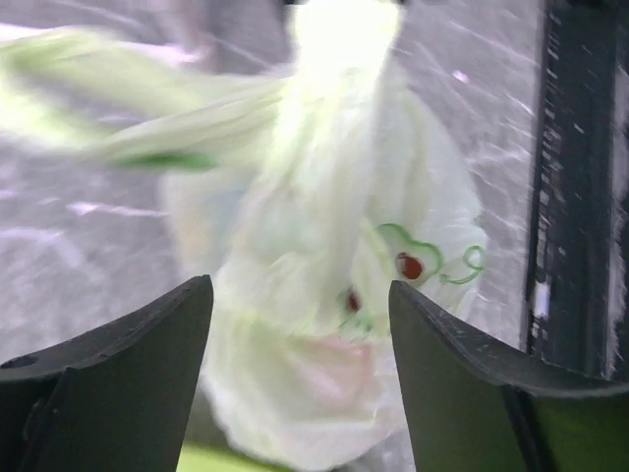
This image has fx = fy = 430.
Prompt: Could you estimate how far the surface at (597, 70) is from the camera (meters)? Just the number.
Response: 0.398

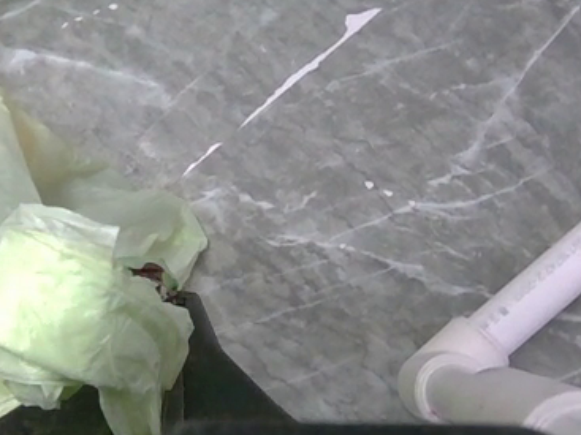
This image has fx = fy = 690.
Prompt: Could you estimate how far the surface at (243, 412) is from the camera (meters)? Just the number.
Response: 0.082

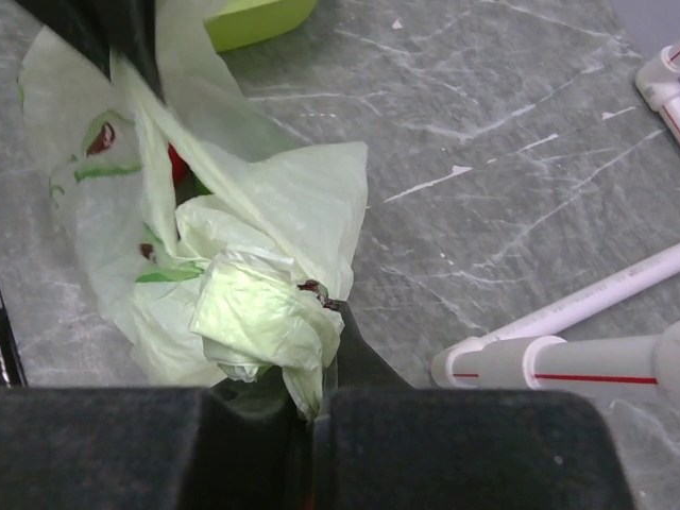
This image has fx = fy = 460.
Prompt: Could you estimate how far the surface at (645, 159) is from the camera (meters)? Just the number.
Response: 0.494

